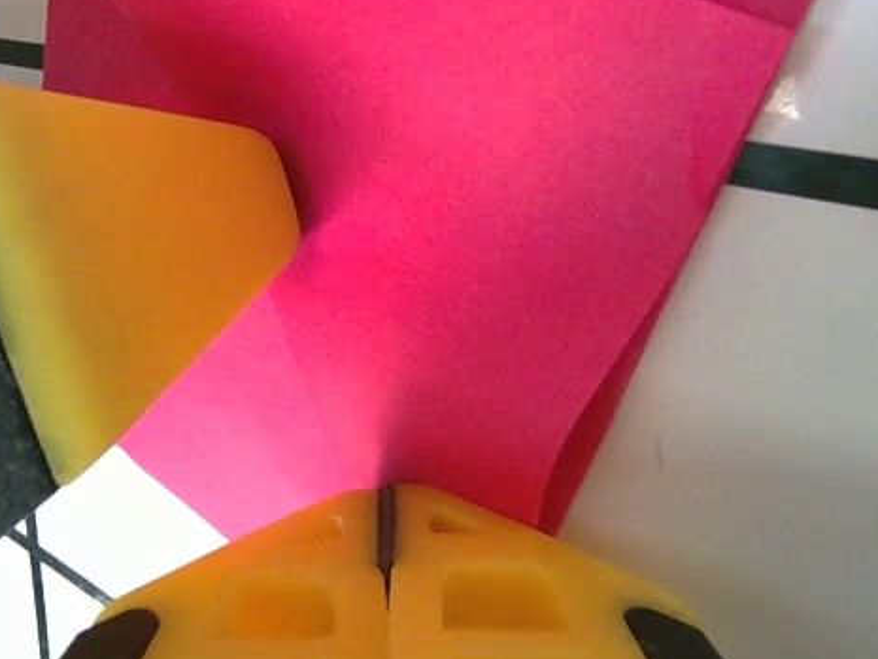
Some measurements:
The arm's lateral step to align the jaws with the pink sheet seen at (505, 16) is 1.1 centimeters right.
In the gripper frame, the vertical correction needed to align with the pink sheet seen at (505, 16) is 6.1 centimeters up.
